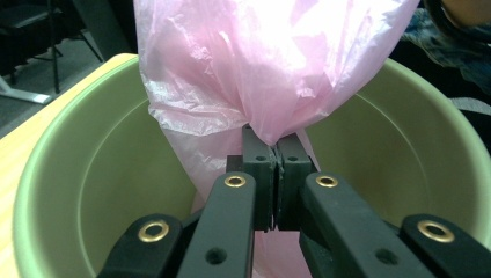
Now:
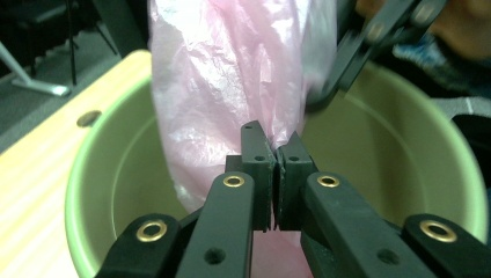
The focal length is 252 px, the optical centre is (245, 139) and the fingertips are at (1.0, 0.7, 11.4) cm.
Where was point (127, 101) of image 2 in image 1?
[101, 88]
